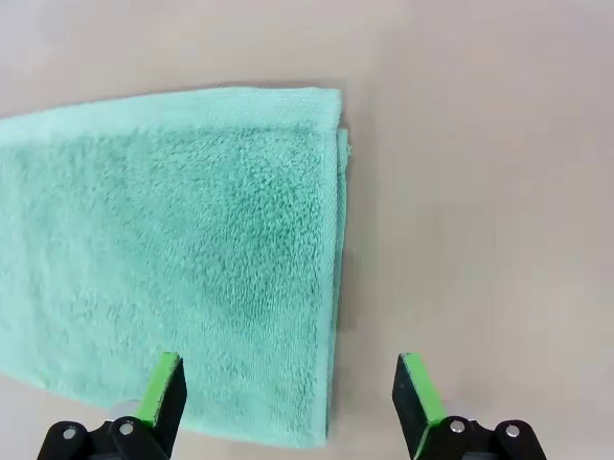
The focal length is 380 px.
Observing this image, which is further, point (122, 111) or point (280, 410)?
point (280, 410)

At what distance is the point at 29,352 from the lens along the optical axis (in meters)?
0.212

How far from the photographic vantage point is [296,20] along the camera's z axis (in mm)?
148

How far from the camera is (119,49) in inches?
6.25

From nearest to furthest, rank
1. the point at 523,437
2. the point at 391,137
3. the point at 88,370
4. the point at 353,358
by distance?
the point at 523,437 → the point at 391,137 → the point at 353,358 → the point at 88,370

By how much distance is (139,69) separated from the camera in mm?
160

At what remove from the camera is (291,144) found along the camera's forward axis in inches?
6.31

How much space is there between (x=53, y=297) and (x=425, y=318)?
215 millimetres

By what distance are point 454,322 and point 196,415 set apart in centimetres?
15.6

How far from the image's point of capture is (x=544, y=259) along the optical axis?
15.9 cm

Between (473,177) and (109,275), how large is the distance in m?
0.189

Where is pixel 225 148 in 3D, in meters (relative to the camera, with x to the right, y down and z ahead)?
(-0.036, -0.036, 0.164)

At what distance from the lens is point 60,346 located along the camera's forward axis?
0.205 metres

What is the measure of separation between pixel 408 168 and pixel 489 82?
2.16 inches

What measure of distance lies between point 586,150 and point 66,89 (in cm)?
26.7

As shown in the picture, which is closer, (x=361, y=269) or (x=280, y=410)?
(x=361, y=269)

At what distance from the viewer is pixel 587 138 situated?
0.469ft

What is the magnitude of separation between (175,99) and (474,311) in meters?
0.173

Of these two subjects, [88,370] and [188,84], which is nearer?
[188,84]

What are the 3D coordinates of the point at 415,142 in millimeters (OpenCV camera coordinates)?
(46, -37, 155)

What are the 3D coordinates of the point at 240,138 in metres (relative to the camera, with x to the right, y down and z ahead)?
(-0.029, -0.040, 0.163)

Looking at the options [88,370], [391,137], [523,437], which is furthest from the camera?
[88,370]

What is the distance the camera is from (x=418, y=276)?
16.8cm
